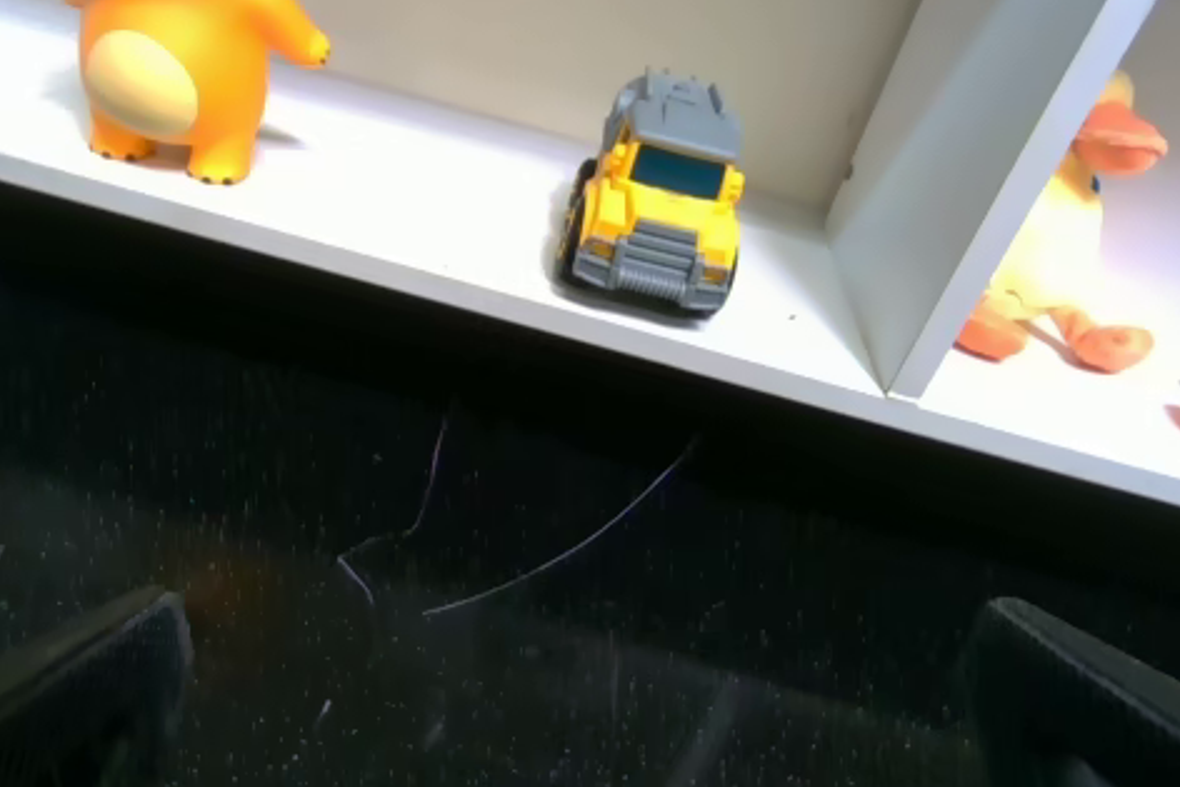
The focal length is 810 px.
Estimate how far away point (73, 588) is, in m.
0.265
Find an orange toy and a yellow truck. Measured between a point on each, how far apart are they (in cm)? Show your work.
Orange toy: pixel (191, 11), depth: about 28.6 cm
Yellow truck: pixel (653, 223), depth: about 27.9 cm
Gap in the image plane: about 18.1 cm
Depth gap = 28.6 - 27.9 = 0.7 cm
Total distance = sqrt(gap in the image plane^2 + depth gap^2) = sqrt(18.1^2 + 0.7^2) = 18.1 cm
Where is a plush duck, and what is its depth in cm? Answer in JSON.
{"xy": [1041, 286], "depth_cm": 33.9}
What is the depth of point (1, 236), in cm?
42.3
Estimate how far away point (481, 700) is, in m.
0.264
